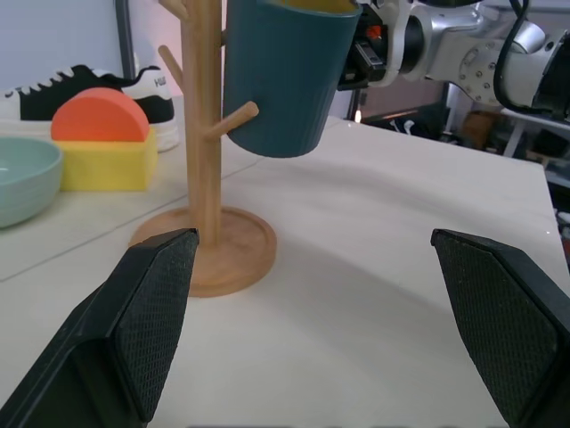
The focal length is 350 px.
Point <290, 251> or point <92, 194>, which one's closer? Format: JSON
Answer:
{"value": "point <290, 251>"}
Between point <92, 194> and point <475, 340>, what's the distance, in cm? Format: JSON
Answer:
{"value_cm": 40.6}
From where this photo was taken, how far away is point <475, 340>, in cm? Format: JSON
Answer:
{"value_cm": 7.9}
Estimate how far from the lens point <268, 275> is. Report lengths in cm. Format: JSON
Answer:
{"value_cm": 29.8}
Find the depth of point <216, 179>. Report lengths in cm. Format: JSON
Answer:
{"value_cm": 28.1}
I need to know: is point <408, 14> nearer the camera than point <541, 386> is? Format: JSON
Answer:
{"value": false}
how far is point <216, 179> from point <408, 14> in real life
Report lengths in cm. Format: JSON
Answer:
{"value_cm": 20.3}
